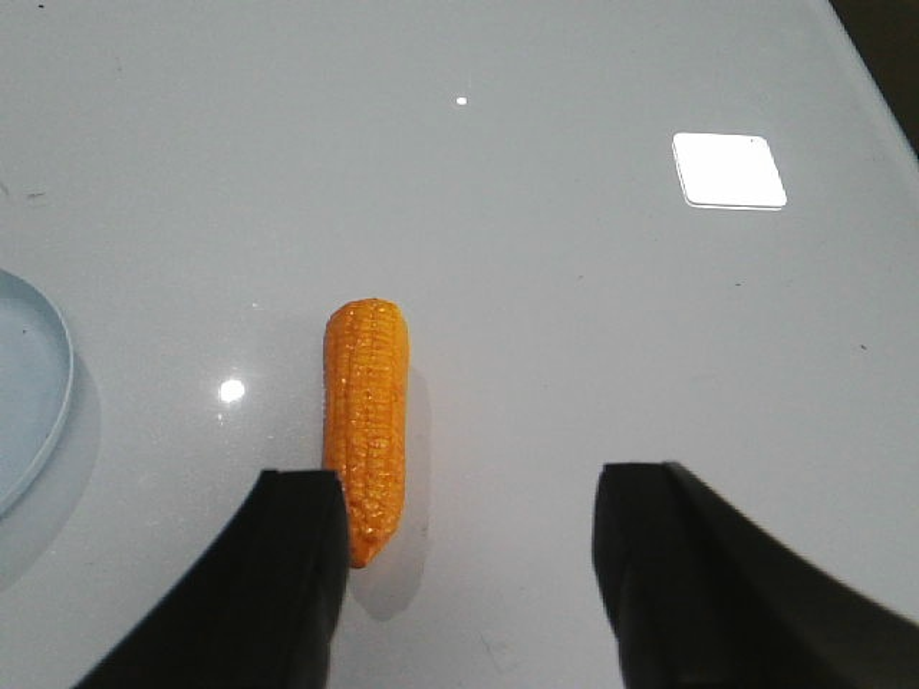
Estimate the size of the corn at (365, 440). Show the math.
True size ~ 13.1 cm
Edge pixels: (364, 566), (367, 299)
Size in pixels = sqrt((367 - 364)**2 + (566 - 299)**2) = 267 px
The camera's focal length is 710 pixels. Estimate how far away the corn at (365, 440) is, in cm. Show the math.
Distance from the camera = focal length * true size / size in pixels = 710 * 13.1 / 267 = 34.8 cm
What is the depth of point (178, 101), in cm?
51.6
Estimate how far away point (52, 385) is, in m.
0.376
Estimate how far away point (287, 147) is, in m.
0.493
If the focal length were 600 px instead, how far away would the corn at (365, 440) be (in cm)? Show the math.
Distance from the camera = focal length * true size / size in pixels = 600 * 13.1 / 267 = 29.4 cm
